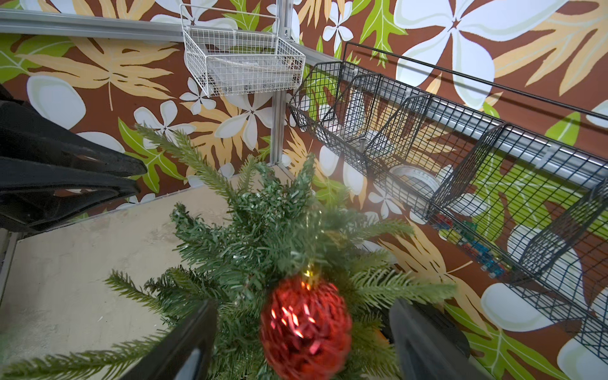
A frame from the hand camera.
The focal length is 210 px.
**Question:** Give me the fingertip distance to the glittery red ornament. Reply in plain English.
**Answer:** The Euclidean distance from the gripper fingertips to the glittery red ornament is 2.4 centimeters.

